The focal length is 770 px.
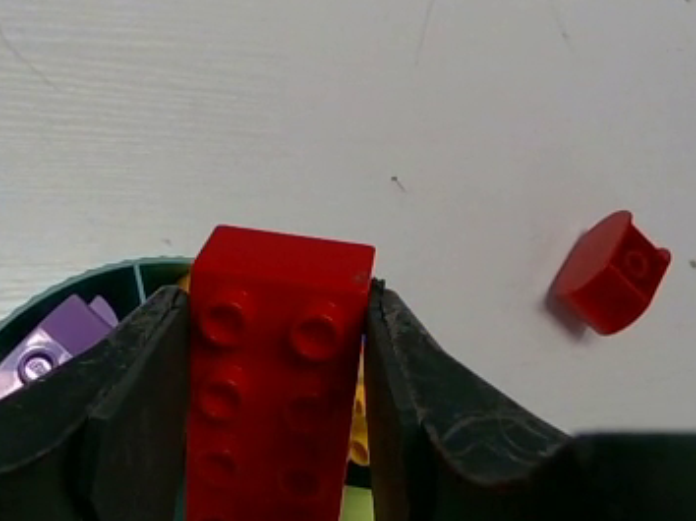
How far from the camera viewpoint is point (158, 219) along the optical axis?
1.114 feet

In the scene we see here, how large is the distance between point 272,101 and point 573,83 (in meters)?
0.204

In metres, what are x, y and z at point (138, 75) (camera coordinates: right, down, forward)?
(-0.098, -0.087, 0.354)

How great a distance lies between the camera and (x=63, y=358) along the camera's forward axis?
0.634ft

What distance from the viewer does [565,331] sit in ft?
1.386

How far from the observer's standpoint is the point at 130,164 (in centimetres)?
34.0

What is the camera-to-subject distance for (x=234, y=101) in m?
0.372

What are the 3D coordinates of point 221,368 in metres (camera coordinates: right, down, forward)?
(-0.023, 0.019, 0.140)

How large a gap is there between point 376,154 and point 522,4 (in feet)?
0.526

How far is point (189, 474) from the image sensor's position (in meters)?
0.150

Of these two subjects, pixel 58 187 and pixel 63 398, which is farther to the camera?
pixel 58 187

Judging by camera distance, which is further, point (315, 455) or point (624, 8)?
point (624, 8)

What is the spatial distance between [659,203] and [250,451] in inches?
15.84

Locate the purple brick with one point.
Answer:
[46,350]

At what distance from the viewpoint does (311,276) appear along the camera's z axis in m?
0.135

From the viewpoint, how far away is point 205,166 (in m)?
0.356

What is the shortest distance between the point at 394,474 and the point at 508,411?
0.015 m

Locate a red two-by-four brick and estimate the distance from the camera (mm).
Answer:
[278,390], 141 mm

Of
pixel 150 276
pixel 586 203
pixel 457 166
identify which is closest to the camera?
pixel 150 276
